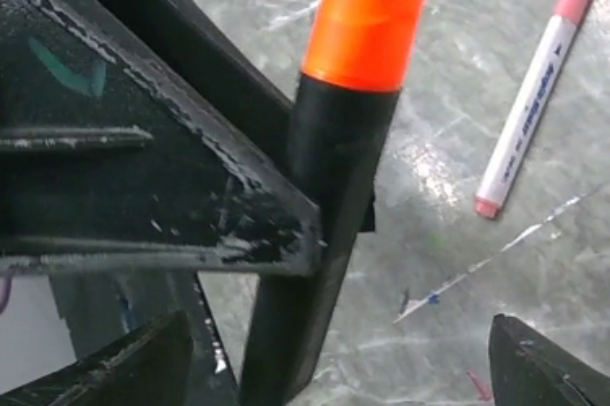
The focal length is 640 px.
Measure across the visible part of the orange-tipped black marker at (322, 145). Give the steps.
Actual size ≈ 1.7 cm
Opposite edges: (289, 136), (379, 160)
Apparent size = √((379 - 289)² + (160 - 136)²) = 93 px
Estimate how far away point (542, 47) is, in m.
0.282
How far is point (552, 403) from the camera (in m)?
0.101
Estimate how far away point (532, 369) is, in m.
0.112
